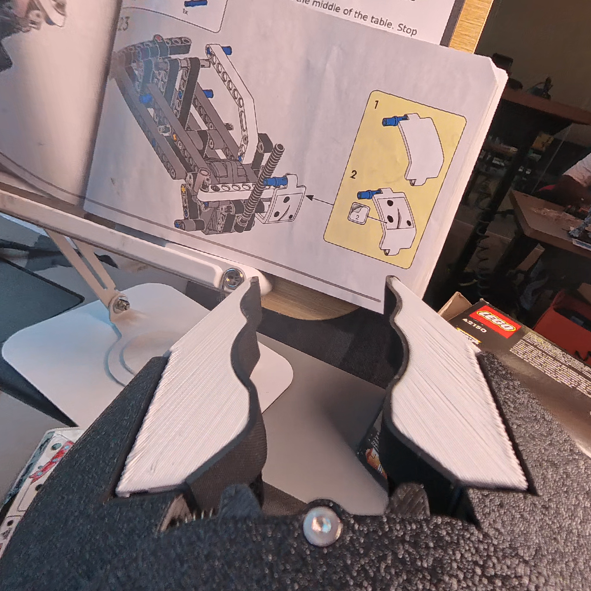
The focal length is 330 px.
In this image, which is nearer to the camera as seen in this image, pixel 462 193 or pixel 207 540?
pixel 207 540

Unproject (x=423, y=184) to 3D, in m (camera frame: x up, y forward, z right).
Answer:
(0.054, 0.161, 0.064)

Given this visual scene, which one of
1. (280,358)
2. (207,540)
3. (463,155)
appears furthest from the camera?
(280,358)

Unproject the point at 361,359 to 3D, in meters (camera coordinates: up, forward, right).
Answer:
(-0.083, 0.408, 0.086)

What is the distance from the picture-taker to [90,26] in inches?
7.20

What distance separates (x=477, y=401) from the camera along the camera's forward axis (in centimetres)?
7.3

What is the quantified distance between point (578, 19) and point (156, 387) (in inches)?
151.15

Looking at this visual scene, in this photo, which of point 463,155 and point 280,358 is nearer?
point 463,155

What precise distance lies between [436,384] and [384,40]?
0.159 m

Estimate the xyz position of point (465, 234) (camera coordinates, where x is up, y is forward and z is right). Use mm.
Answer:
(566, 3043, 1631)

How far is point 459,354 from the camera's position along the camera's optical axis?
0.087 meters

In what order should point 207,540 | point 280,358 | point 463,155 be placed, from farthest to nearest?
1. point 280,358
2. point 463,155
3. point 207,540

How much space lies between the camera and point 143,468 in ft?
0.214

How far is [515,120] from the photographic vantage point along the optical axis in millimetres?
1150

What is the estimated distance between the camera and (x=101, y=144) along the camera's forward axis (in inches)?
7.30

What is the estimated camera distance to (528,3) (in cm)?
253.8

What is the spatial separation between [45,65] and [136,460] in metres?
0.206

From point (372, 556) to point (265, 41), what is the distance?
19.5 centimetres

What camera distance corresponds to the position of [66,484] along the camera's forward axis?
0.063 m

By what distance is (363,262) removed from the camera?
0.170m

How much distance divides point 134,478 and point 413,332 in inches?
3.08

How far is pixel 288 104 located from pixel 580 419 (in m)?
0.222
